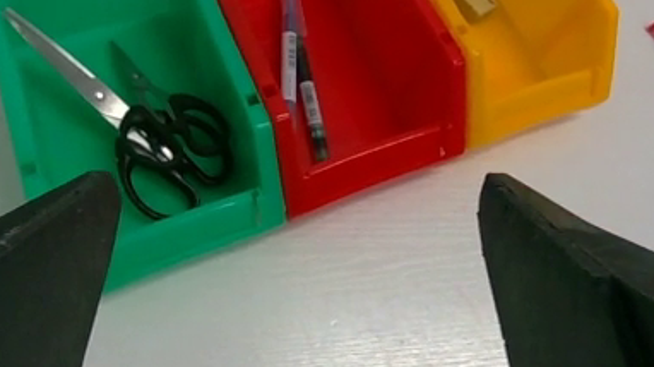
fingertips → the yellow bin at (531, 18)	36.4 centimetres
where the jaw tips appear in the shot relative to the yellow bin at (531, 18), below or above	below
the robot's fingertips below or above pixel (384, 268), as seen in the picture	above
